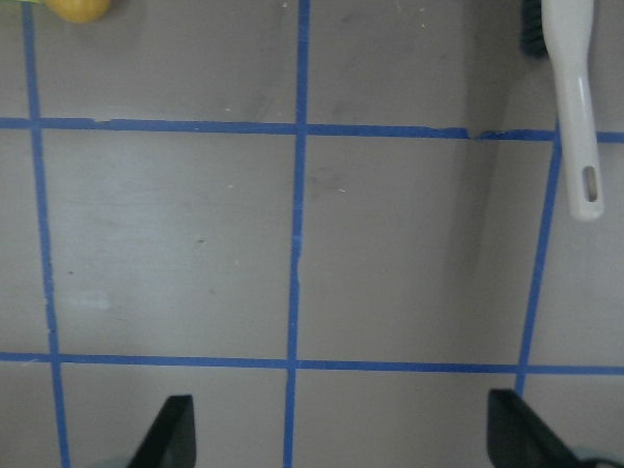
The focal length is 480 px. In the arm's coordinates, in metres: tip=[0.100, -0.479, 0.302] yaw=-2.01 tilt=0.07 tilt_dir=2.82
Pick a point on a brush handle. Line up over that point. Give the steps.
Brush handle: pixel (567, 0)
Spot straight below the gripper: (313, 235)
Error right in the picture ≈ 0.193 m
Error up in the picture ≈ 0.190 m
Picture right, in the arm's axes = (cos(yaw), sin(yaw)) = (cos(-2.01), sin(-2.01)) = (-0.425, -0.905)
Picture up, in the arm's axes = (-sin(yaw), cos(yaw)) = (0.905, -0.425)
Move = error right · picture right + error up · picture up = 0.193 · (-0.425, -0.905) + 0.190 · (0.905, -0.425) = (0.090, -0.255) m
Goal = tip + move = (0.100, -0.479) + (0.090, -0.255) = (0.190, -0.734) m
Length of the move = √(0.090² + (-0.255)²) = 0.270 m
Lined up to begin with (within 0.02 m)? 0.270 ≥ 0.02, so no
